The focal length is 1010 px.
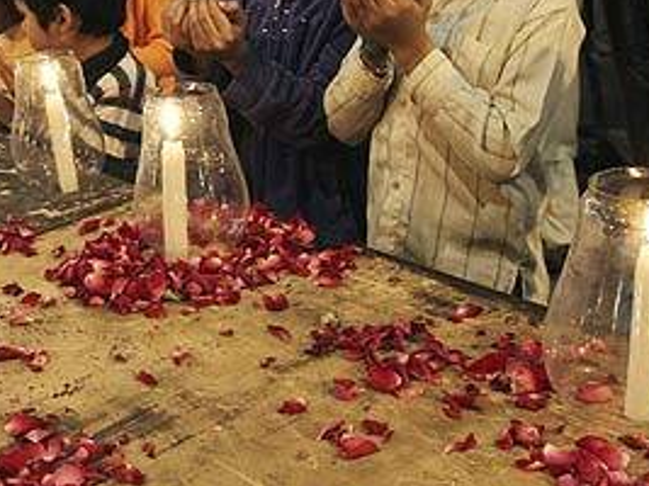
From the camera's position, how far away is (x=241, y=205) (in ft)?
4.84

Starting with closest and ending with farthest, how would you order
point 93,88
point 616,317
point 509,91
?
point 616,317
point 509,91
point 93,88

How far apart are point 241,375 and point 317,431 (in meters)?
0.15

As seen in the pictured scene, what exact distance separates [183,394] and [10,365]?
9.3 inches

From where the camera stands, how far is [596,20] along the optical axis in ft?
14.3

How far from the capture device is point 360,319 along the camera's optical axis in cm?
130

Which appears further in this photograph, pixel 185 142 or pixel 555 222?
pixel 555 222

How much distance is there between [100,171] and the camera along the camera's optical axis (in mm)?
1859

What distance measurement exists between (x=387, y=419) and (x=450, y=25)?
3.30 feet

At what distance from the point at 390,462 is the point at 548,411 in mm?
190

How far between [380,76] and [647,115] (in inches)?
127

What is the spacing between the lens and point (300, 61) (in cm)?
219

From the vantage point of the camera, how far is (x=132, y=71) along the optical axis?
7.77 ft

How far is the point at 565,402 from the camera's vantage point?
43.7 inches

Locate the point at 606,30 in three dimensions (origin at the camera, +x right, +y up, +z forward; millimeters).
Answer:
(1193, 908, 4374)

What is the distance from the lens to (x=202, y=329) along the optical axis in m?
1.30

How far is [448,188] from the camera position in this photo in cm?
185

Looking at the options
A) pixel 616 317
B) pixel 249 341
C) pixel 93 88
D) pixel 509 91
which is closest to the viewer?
pixel 616 317

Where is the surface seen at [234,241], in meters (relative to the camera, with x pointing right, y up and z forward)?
(-0.13, 0.00, 1.49)

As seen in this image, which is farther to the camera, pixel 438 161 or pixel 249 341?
pixel 438 161

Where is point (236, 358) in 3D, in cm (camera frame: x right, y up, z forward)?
(-11, -14, 122)

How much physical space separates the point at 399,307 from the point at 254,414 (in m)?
0.30

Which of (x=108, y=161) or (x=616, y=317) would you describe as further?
(x=108, y=161)
